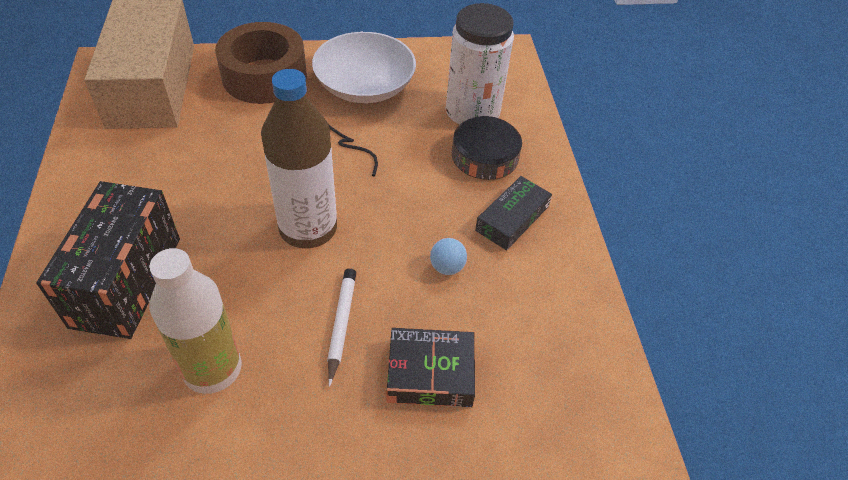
point (495, 0) camera depth: 276.1 centimeters
the bottle at (193, 323) depth from viewpoint: 55.4 centimeters
distance from camera to the box at (109, 260): 63.5 centimeters
camera proximity point (182, 84) vs point (219, 436): point (219, 436)
point (439, 50) range from camera: 99.6 centimeters
depth to point (708, 40): 265.7 centimeters
point (176, 241) distance to camera: 74.7 centimeters
